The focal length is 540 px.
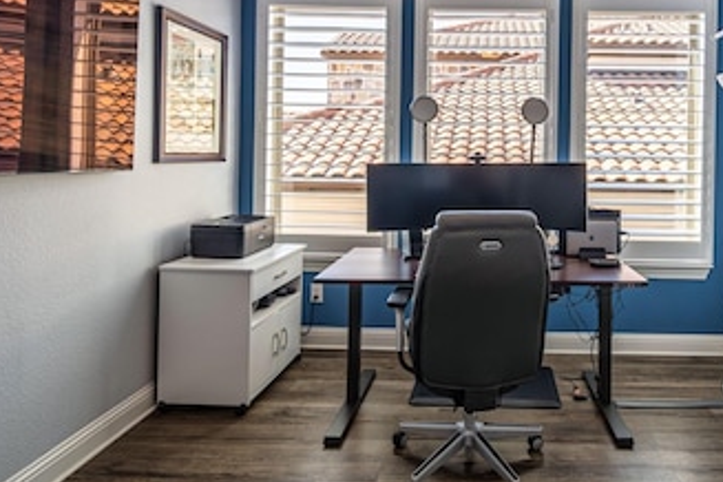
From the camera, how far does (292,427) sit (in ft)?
9.08

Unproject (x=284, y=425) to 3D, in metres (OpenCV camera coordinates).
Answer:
(-0.30, 0.81, 2.79)

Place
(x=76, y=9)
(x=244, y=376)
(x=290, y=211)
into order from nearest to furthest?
(x=76, y=9), (x=244, y=376), (x=290, y=211)

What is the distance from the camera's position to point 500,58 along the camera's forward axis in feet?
10.3

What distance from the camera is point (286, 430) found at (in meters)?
2.75

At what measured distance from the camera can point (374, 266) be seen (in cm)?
274

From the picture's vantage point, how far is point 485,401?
205 centimetres

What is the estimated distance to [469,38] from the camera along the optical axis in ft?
10.4

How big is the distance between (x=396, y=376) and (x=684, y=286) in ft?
6.00

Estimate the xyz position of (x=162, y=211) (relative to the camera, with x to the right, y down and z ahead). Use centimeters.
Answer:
(-93, -18, 298)

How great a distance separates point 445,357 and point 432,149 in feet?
5.39

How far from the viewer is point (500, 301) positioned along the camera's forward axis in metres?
1.90

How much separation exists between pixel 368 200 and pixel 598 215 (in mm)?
1237

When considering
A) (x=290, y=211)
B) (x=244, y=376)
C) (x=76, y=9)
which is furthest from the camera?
(x=290, y=211)

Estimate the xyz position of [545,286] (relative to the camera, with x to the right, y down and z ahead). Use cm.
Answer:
(66, 16, 190)

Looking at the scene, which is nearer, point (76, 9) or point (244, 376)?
point (76, 9)

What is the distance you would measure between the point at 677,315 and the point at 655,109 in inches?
51.0

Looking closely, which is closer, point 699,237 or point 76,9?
point 76,9

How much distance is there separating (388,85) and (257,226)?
1.14 metres

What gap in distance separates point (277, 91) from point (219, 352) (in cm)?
159

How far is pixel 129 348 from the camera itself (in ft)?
9.38

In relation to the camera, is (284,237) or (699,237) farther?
(284,237)

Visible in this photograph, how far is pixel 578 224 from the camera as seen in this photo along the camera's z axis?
268 centimetres
